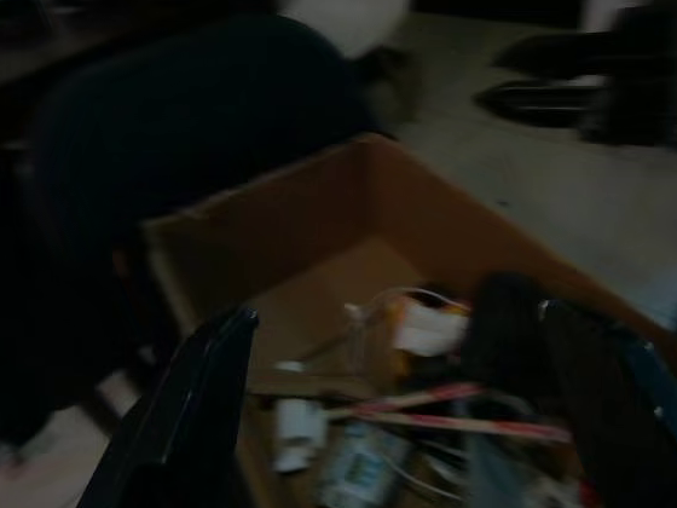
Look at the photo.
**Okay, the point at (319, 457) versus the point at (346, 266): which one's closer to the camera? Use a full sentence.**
The point at (319, 457) and the point at (346, 266) differ in depth, and the closer of them is the point at (319, 457).

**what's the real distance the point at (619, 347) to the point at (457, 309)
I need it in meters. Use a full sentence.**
From the point at (619, 347) to the point at (457, 309) it is 0.455 m.

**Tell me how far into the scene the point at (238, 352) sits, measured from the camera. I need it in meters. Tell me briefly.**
The point at (238, 352) sits 0.095 m from the camera.

